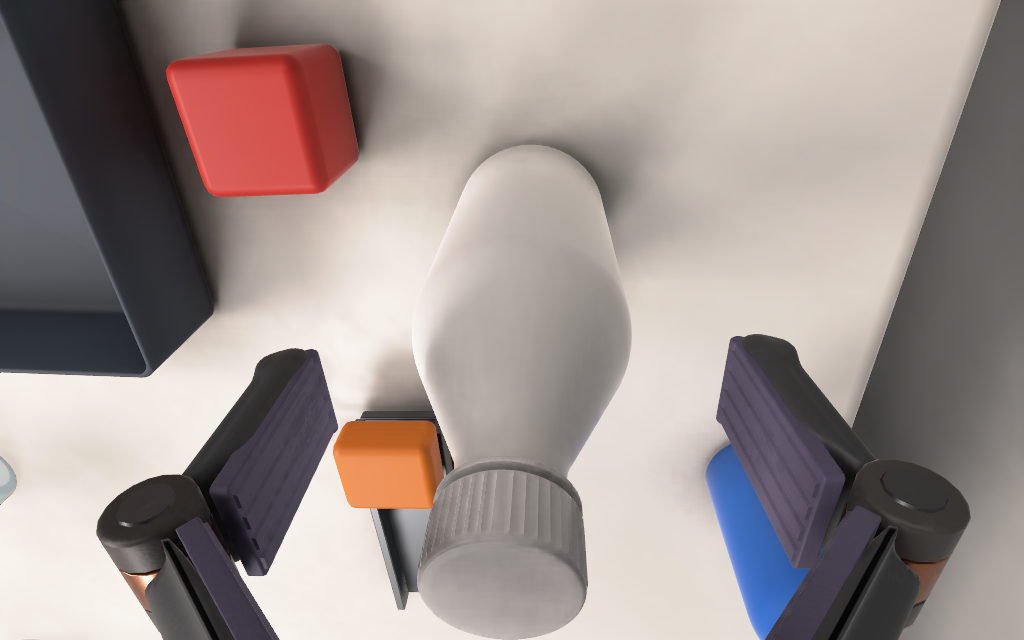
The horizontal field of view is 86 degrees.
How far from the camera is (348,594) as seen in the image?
0.450m

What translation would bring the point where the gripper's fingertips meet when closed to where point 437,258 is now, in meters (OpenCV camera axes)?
(-0.027, -0.035, 0.042)

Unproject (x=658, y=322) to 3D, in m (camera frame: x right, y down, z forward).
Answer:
(0.080, 0.001, 0.300)

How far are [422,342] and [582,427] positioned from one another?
5.2 centimetres

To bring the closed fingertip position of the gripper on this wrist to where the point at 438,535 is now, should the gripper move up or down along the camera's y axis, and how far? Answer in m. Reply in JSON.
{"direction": "down", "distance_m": 0.024}

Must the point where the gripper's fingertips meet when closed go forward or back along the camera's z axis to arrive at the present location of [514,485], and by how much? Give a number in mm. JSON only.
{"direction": "back", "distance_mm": 32}

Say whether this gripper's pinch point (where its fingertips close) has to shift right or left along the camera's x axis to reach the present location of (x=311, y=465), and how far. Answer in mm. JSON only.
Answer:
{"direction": "left", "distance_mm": 48}

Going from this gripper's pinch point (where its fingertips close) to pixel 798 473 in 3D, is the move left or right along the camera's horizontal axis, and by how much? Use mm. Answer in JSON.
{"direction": "right", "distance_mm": 48}

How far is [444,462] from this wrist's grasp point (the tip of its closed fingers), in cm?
21.6

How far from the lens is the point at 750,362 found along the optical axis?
11.8cm

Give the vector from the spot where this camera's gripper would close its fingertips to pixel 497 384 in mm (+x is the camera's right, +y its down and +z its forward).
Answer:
(-6, 0, -7)

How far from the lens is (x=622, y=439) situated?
346 mm

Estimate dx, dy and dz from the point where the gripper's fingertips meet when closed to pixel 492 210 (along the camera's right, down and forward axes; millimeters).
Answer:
(-9, -51, 46)

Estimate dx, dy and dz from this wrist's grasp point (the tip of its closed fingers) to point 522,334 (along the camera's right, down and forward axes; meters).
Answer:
(0.000, -0.012, 0.000)

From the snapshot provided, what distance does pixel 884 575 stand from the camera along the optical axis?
79 mm

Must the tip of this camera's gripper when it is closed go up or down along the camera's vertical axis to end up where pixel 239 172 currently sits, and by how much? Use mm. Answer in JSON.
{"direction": "up", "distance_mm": 73}

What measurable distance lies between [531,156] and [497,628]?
18.0 centimetres

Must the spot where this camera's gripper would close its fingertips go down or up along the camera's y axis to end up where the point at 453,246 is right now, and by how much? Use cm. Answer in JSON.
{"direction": "up", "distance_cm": 3.8}

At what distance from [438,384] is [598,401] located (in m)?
0.042

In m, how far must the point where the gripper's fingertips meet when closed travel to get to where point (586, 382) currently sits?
0.016
